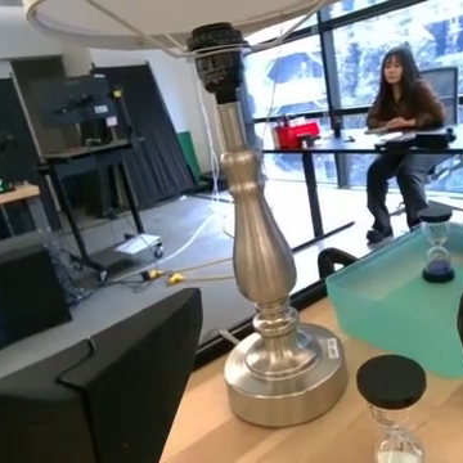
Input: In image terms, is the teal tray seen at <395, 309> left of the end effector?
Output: No.
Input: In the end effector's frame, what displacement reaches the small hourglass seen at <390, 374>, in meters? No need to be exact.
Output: Right: 0.06 m, down: 0.13 m and forward: 0.14 m.
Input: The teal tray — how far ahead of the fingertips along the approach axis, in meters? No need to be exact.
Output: Approx. 0.29 m.
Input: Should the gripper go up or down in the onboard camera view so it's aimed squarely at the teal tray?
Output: Down.
